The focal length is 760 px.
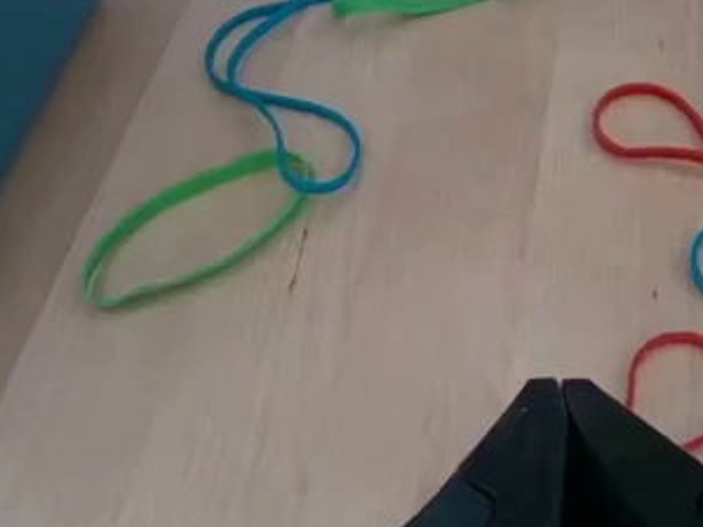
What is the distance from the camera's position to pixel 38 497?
0.21m

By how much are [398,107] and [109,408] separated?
0.420 ft

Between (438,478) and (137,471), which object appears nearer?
(438,478)

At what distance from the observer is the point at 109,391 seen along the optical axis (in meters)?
0.22

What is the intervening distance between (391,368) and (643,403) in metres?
0.07

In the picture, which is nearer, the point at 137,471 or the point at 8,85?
the point at 137,471

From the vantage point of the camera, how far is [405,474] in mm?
189

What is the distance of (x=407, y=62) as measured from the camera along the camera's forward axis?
26.6 cm

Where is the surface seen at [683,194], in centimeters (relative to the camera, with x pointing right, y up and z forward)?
(9.8, 2.1, 21.3)

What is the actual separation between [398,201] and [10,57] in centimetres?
13.3

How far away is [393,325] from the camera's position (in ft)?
0.70

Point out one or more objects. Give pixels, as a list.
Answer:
- small red band [687,375]

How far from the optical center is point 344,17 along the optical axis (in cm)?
28.5

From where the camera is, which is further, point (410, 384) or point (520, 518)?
point (410, 384)

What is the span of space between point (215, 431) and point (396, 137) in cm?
10.7

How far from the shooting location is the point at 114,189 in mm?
262

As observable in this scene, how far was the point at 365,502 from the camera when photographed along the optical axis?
188 millimetres

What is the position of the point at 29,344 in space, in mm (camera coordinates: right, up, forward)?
(-92, -24, 236)
